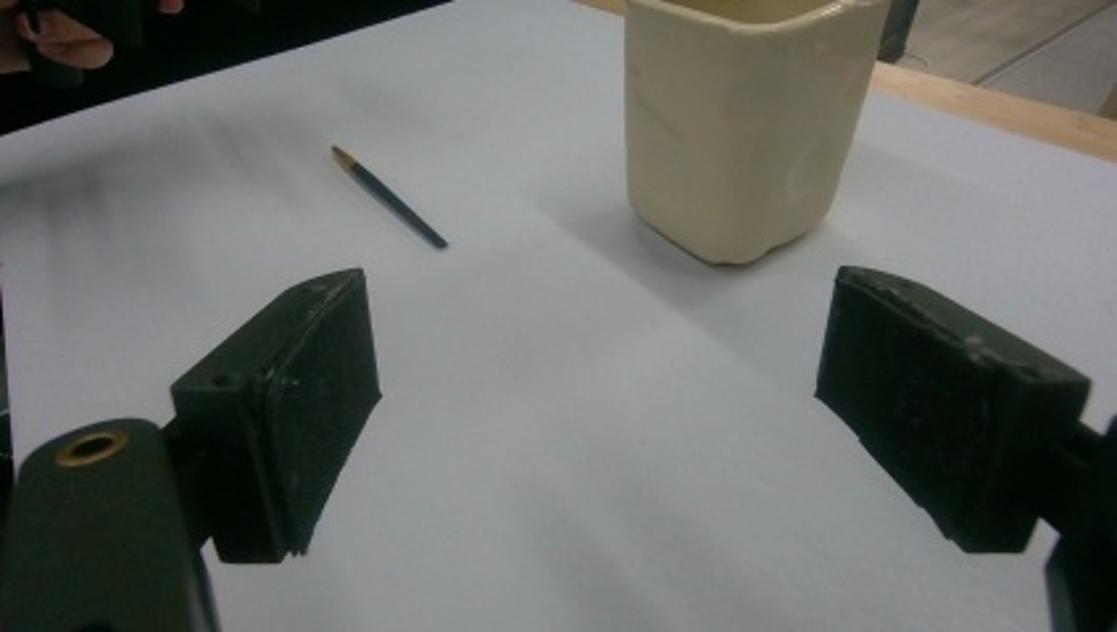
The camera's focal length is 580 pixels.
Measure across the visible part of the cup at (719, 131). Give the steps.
True size ≈ 9.5 cm
Opposite edges: (628, 131), (852, 131)
Size in the image = 852 - 628 = 224 px
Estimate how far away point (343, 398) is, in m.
0.09
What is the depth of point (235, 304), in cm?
28.1
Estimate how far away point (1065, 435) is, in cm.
6.6
